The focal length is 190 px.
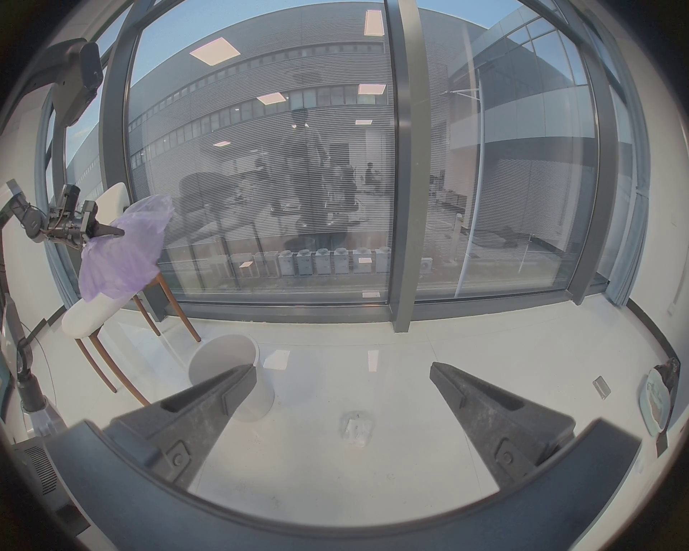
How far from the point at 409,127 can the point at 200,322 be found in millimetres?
1270

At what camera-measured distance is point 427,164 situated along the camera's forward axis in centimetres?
46.7

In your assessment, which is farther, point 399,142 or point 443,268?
point 443,268

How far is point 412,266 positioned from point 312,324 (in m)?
0.521

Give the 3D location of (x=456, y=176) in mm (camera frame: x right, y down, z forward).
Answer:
(463, -411, 629)

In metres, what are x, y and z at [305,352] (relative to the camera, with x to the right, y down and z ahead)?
(-0.154, 0.310, 0.718)

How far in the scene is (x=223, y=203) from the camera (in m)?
0.727

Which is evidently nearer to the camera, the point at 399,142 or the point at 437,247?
the point at 399,142

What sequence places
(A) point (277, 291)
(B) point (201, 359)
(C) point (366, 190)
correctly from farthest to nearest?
(A) point (277, 291), (C) point (366, 190), (B) point (201, 359)

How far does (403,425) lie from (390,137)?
3.148ft

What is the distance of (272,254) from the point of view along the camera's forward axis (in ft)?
2.795

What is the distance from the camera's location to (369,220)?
0.745 meters

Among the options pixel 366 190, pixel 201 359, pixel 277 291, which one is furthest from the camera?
pixel 277 291

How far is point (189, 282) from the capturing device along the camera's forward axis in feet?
3.144

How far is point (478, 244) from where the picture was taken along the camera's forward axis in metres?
0.776

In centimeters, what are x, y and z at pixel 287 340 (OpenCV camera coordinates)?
(-24.6, 27.9, 77.4)

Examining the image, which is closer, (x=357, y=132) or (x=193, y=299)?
(x=357, y=132)

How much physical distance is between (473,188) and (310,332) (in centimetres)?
96.2

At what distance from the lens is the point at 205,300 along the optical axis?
0.945 meters

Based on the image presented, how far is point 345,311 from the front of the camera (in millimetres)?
878

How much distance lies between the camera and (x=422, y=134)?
0.420m

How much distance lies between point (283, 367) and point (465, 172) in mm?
1072

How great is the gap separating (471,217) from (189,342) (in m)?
1.477
